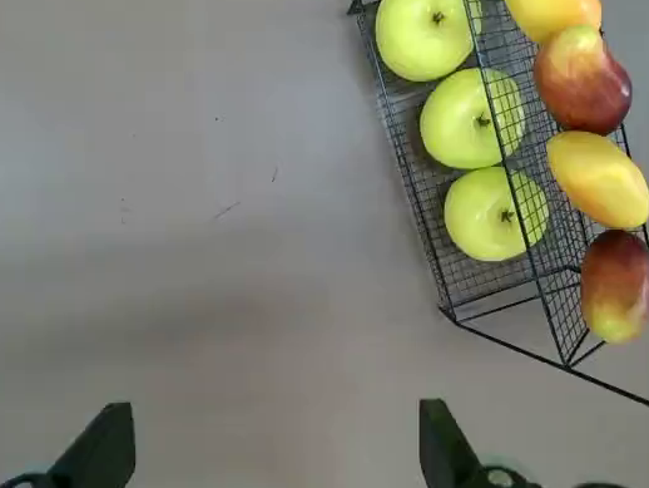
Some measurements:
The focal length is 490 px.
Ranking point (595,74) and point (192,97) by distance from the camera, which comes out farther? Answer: Point (192,97).
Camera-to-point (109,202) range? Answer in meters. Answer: 0.59 m.
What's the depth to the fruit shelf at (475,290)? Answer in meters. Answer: 0.63 m.
